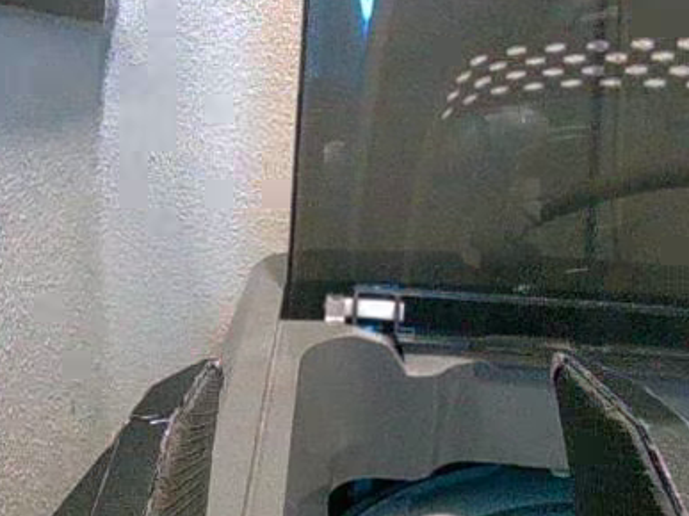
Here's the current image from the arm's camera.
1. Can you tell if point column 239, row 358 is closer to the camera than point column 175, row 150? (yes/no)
Yes
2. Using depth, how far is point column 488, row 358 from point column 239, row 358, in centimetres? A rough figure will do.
14 cm
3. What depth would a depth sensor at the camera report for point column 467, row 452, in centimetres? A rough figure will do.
42 cm
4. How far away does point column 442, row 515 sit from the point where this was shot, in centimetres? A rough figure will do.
43 cm
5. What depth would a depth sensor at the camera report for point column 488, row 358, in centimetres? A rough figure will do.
40 cm
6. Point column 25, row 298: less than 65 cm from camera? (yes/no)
Yes
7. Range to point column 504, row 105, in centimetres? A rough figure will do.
40 cm
